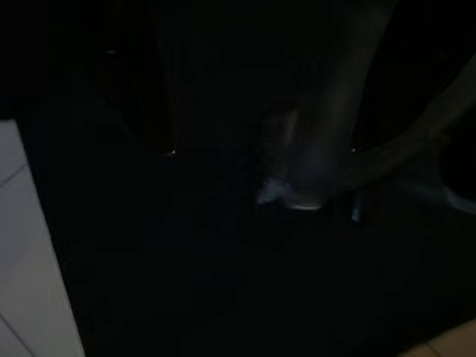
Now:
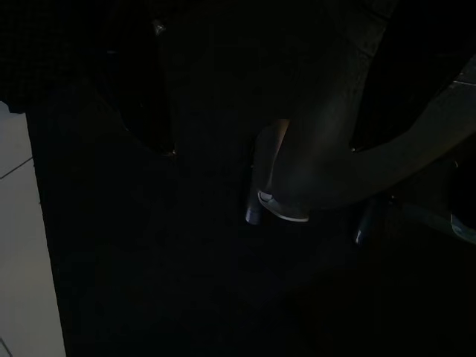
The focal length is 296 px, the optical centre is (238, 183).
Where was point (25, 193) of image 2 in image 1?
[24, 199]
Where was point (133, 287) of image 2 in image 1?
[136, 281]
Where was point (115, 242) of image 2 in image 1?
[115, 239]
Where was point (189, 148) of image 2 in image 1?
[178, 141]
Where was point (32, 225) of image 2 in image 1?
[34, 230]
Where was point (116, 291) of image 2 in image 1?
[120, 287]
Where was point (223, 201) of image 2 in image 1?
[216, 191]
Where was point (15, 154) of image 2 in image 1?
[10, 163]
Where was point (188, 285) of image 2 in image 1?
[189, 276]
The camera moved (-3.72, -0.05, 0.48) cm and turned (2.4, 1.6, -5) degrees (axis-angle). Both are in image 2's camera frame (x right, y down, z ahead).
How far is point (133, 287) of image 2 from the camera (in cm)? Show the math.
In image 1: (136, 281)
Lens distortion: small
Without the rotation = (136, 281) rotated by (-2.4, -1.6, 5) degrees = (116, 286)
Shift in x = 116 - 133 = -17 px
Pixels from centre = 116 - 238 = -122 px
Depth = (focal length * move right - pixels from centre * move ahead) / shift = (296 * (-3.72) - (-122) * 0.48) / (-17) = (-1101.12 - (-58.56)) / (-17) = -1042.56 / (-17) = 61.3 cm
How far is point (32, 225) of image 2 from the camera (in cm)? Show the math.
In image 1: (34, 230)
Lens distortion: small
Without the rotation = (34, 230) rotated by (-2.4, -1.6, 5) degrees = (16, 225)
Shift in x = 16 - 32 = -16 px
Pixels from centre = 16 - 238 = -222 px
Depth = (focal length * move right - pixels from centre * move ahead) / shift = (296 * (-3.72) - (-222) * 0.48) / (-16) = (-1101.12 - (-106.56)) / (-16) = -994.56 / (-16) = 62.2 cm
